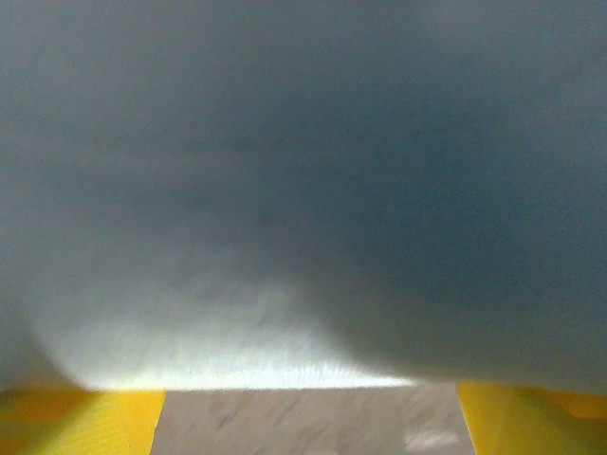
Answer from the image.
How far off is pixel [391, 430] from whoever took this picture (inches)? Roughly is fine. 5 in.
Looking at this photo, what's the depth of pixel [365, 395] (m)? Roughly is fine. 0.13 m.
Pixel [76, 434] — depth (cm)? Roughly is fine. 6 cm.
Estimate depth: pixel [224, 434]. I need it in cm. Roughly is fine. 13 cm.
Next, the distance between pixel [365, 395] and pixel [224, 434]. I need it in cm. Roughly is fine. 5 cm.
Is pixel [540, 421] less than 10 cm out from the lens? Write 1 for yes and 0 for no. 1
